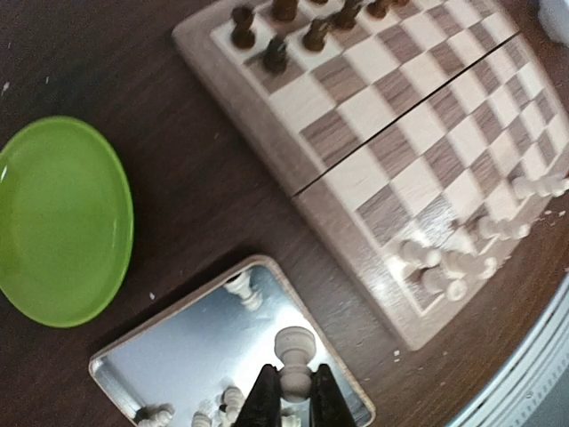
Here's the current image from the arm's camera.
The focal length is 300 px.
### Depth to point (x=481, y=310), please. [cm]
22.8cm

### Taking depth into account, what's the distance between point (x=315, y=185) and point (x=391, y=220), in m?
0.055m

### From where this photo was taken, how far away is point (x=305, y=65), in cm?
17.5cm

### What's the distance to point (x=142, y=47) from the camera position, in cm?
18.3cm

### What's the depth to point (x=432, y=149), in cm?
18.8cm

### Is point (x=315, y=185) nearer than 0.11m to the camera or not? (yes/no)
no

